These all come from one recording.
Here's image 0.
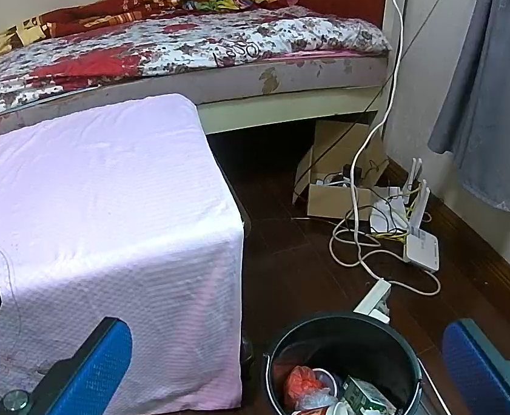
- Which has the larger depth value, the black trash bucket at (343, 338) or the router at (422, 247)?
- the router
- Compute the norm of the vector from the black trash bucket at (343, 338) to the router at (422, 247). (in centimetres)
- about 52.2 centimeters
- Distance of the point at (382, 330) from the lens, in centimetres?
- about 56.5 centimeters
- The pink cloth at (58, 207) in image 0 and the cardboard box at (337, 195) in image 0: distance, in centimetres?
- about 82.2 centimeters
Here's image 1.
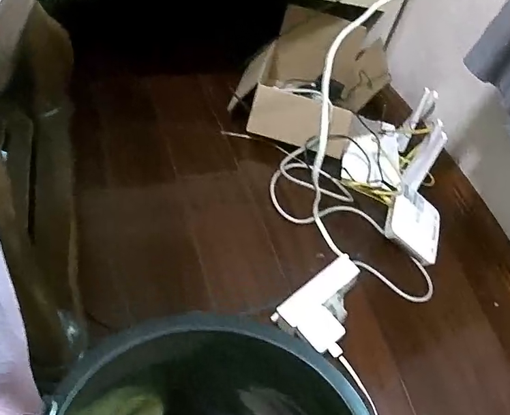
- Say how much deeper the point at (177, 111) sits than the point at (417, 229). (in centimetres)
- about 14.9 centimeters
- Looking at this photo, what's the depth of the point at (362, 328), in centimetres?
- about 60.3 centimeters
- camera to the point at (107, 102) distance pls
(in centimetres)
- about 85.6 centimeters
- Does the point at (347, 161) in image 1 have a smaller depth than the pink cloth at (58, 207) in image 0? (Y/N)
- N
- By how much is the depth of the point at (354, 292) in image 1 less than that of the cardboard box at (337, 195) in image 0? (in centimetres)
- 47.8 centimeters
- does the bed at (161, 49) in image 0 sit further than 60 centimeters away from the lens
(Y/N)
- Y
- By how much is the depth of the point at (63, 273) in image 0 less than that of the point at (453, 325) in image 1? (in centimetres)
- 22.7 centimeters
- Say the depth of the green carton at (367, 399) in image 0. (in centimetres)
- about 52.1 centimeters
